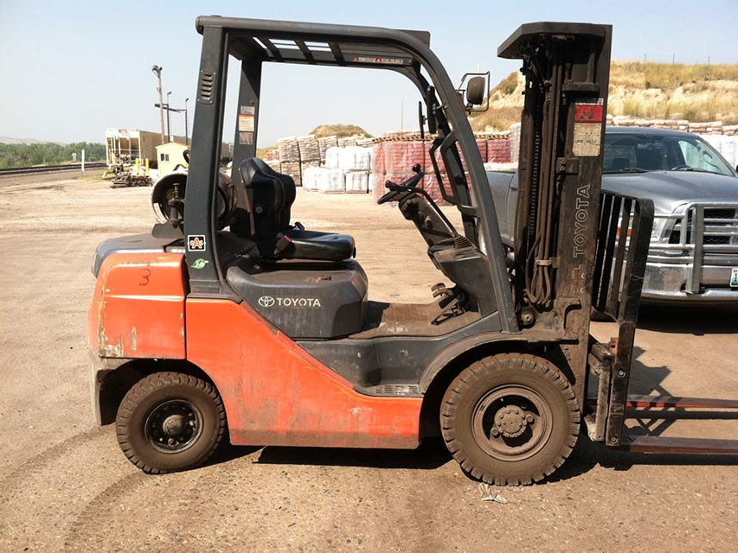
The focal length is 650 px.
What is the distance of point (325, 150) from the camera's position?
34781mm

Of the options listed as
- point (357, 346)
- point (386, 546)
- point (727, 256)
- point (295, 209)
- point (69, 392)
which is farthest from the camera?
point (295, 209)

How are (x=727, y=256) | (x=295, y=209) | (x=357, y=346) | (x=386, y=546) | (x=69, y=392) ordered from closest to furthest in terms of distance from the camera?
(x=386, y=546), (x=357, y=346), (x=69, y=392), (x=727, y=256), (x=295, y=209)

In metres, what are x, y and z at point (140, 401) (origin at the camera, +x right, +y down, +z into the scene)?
(-1.39, 0.76, 3.96)

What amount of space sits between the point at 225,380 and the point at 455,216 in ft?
51.8

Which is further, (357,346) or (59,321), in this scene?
(59,321)

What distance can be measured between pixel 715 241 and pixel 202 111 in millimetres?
5912

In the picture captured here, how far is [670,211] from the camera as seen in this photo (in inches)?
276

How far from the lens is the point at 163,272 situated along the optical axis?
12.5 feet

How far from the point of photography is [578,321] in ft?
12.9

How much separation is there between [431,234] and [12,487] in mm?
3006

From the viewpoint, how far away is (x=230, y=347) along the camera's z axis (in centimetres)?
384

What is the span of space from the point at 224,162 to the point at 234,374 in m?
1.71

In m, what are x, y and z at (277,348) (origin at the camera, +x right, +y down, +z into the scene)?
(-0.54, 0.43, 3.84)

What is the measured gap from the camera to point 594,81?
12.3 ft

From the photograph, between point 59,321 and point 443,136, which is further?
point 59,321

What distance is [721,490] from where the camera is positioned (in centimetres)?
397

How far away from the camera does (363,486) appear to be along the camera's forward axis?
3.98 m

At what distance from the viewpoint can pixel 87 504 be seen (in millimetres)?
3744

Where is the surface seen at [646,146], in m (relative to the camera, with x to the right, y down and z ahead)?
(3.69, -1.73, 8.63)

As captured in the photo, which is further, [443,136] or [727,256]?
[727,256]

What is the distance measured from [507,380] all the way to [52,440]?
3.20 meters

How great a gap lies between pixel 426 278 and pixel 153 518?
24.2 feet
